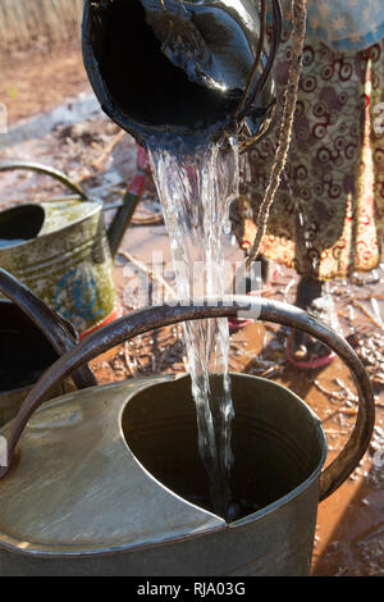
Give the depth of the watering can rim at x=305, y=482 relative to the camera. -> About 0.815 metres from the camera.
For this image, determine the depth of the surface at x=136, y=114. -> About 0.927 metres from the camera.
Depth to the surface at x=199, y=104, please. -> About 0.927 metres from the camera.
From this vantage point, how far off is the surface at x=218, y=439? -> Approximately 1.026 metres.
How far is the surface at x=241, y=455 from me, looking through this camera? -> Depth: 1.058 metres.
What is the Euclidean distance between the watering can rim at x=305, y=482 and the surface at x=136, y=114? -> They're about 0.427 metres apart.
